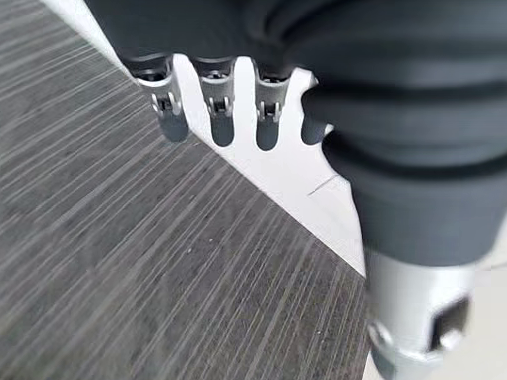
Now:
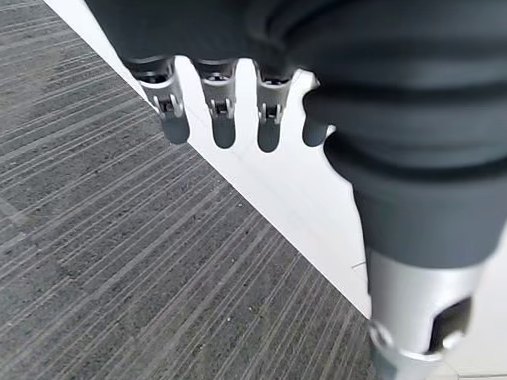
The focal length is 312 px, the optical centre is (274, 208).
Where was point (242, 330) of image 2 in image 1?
[204, 259]
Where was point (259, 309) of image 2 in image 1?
[220, 240]
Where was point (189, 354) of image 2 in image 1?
[151, 282]
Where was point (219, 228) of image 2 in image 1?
[175, 167]
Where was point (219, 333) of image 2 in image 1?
[180, 263]
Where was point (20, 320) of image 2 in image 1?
out of view
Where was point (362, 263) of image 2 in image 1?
[317, 191]
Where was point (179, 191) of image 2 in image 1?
[131, 129]
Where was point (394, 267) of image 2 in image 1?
on the gripper
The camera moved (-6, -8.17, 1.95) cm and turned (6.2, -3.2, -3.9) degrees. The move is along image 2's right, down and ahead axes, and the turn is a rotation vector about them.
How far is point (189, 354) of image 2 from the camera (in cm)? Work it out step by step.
Match in image 1: (151, 282)
Lens distortion: small
With the camera's turn undone = (151, 282) rotated by (-6.2, 3.2, 3.9) degrees = (161, 309)
Parallax in y = 309 − 354 = -45 px
Pixels from centre = 309 − 208 = 101 px
Depth = (focal length × move down − pixels from centre × move ahead) / parallax = (312 × (-8.17) − 101 × 1.95) / (-45) = (-2549.04 − 196.95) / (-45) = -2745.99 / (-45) = 61.0 cm
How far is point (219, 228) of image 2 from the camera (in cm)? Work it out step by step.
Match in image 1: (175, 167)
Lens distortion: small
With the camera's turn undone = (175, 167) rotated by (-6.2, 3.2, 3.9) degrees = (196, 195)
Parallax in y = 195 − 228 = -33 px
Pixels from centre = 195 − 208 = -13 px
Depth = (focal length × move down − pixels from centre × move ahead) / parallax = (312 × (-8.17) − (-13) × 1.95) / (-33) = (-2549.04 − (-25.35)) / (-33) = -2523.69 / (-33) = 76.5 cm
